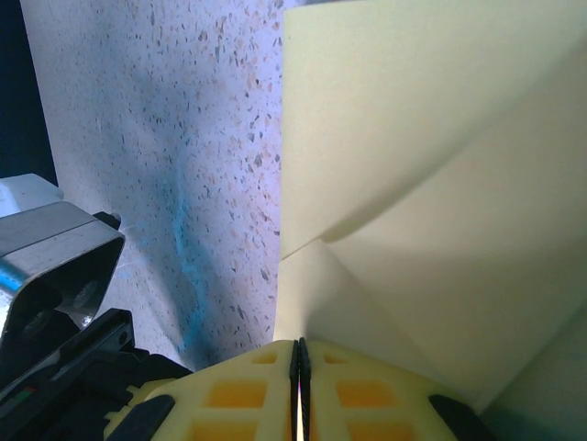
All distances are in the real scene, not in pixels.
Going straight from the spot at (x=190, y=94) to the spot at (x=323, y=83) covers 7.0 cm.
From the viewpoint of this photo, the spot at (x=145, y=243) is 21.6 cm away.
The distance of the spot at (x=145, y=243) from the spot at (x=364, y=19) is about 19.0 cm.
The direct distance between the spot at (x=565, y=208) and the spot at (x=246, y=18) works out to 8.4 cm.
